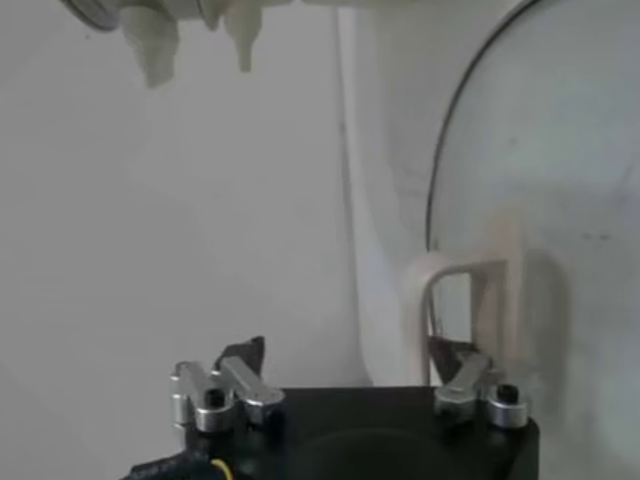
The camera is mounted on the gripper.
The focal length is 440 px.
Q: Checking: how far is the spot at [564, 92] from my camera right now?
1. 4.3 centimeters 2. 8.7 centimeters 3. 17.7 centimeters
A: 3. 17.7 centimeters
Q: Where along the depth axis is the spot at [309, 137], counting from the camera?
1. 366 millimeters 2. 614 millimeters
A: 2. 614 millimeters
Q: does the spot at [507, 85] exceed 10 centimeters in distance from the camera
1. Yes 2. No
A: 1. Yes
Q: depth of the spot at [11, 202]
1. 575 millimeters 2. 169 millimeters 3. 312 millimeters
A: 1. 575 millimeters
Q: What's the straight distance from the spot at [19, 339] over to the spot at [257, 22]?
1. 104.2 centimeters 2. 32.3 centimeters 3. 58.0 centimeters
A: 3. 58.0 centimeters
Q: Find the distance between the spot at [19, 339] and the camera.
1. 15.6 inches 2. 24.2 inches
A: 2. 24.2 inches
